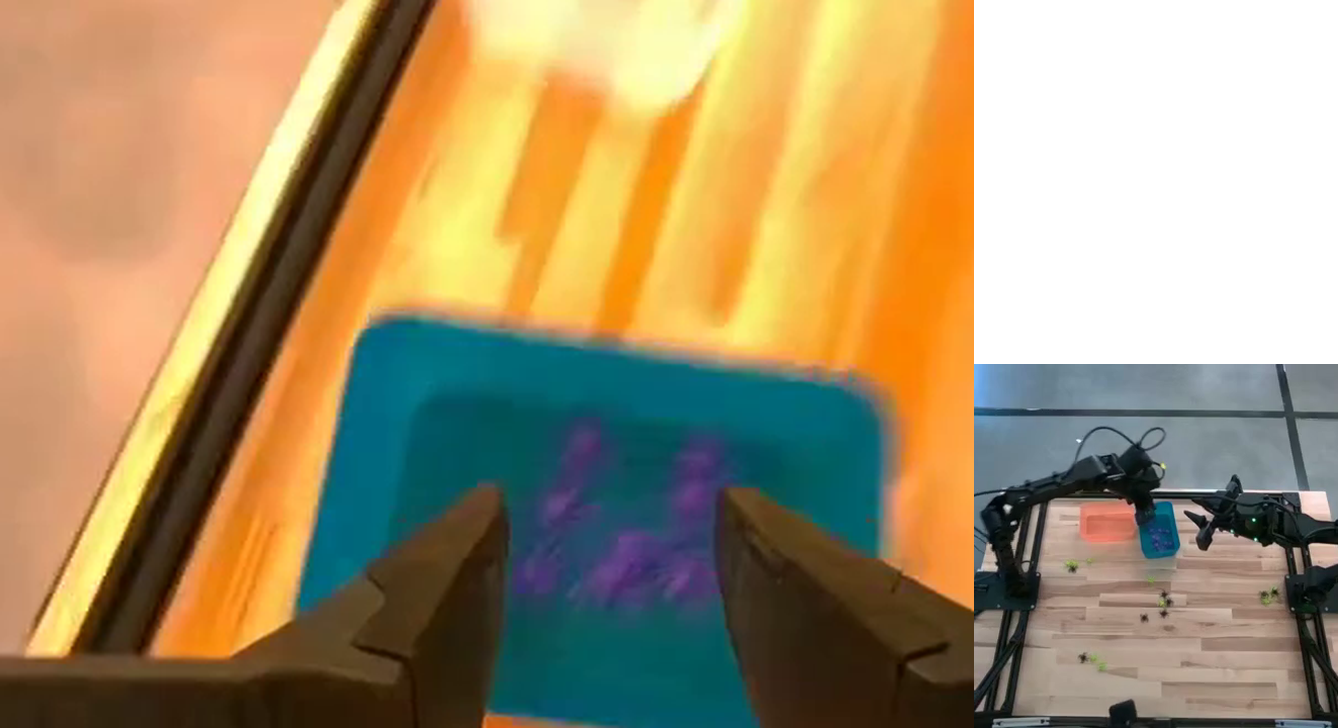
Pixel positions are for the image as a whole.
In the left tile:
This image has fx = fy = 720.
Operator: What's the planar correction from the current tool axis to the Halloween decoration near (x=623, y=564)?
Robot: Right by 1.8 cm, then down by 10.6 cm.
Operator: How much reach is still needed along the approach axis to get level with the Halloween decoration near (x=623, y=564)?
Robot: Roughly 15.2 cm.
